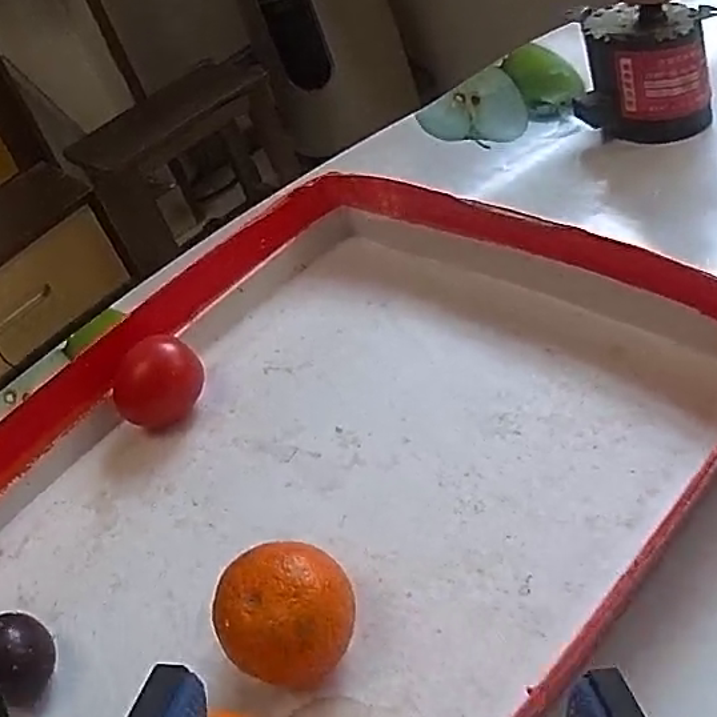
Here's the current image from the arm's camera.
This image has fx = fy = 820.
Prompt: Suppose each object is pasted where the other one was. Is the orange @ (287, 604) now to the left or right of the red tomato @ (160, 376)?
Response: left

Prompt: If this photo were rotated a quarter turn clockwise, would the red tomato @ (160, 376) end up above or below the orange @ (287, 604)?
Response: above

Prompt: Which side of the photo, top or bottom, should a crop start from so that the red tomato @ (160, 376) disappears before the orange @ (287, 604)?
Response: top

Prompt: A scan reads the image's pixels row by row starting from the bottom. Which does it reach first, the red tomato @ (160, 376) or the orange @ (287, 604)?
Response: the orange

